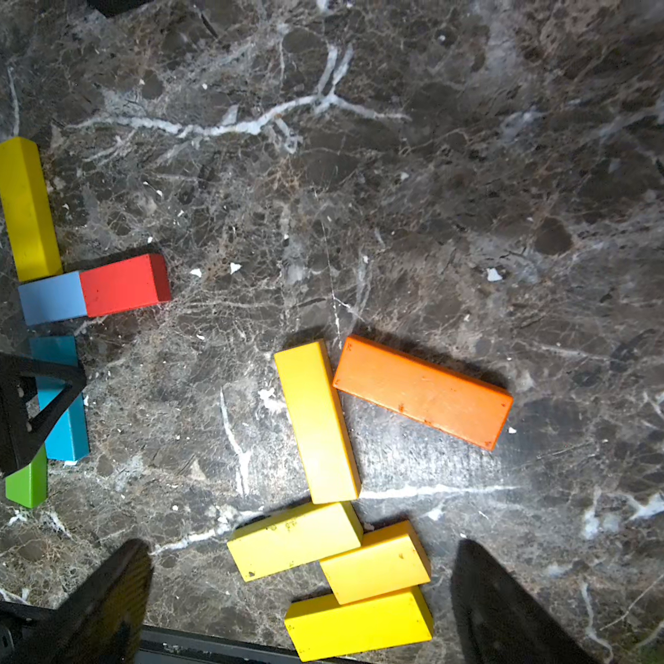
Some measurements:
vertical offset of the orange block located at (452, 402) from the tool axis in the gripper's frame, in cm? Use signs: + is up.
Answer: -2.6
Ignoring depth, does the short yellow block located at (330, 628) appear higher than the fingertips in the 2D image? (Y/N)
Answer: N.
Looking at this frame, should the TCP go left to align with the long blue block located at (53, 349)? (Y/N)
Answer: Y.
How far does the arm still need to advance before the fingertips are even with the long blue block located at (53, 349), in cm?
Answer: 18.1
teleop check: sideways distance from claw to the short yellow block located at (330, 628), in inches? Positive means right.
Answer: +0.8
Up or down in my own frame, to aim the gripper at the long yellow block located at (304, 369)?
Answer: down
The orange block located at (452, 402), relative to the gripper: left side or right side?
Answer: right
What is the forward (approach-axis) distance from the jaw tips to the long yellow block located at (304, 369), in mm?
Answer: 122
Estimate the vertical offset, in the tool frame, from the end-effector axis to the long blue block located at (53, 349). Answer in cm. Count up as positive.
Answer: -4.2
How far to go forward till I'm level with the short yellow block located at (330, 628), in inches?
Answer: 2.8
